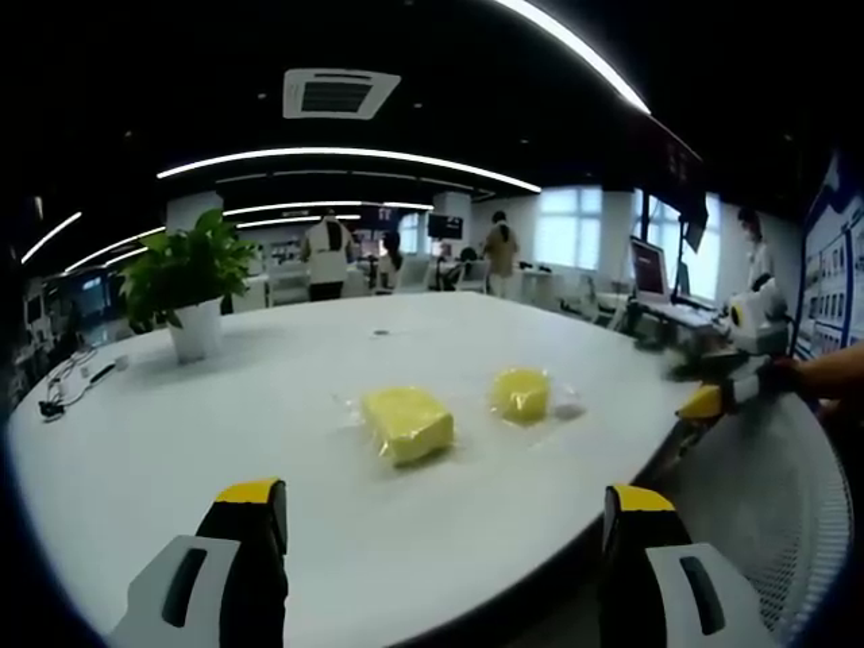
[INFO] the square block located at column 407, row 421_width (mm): 77
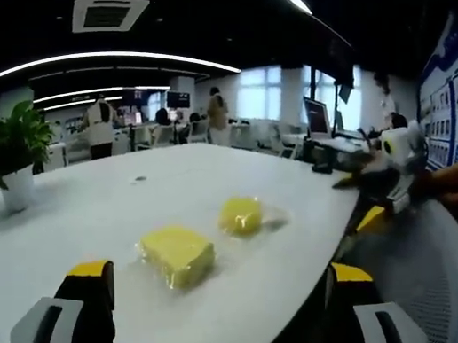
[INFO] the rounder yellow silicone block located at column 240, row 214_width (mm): 79
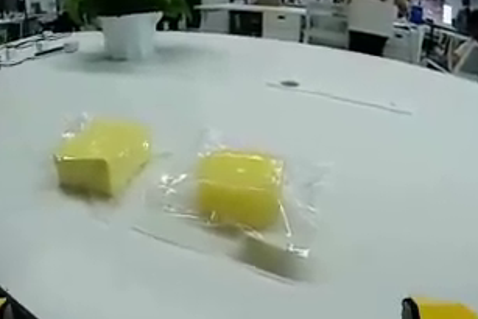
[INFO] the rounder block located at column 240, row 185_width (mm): 72
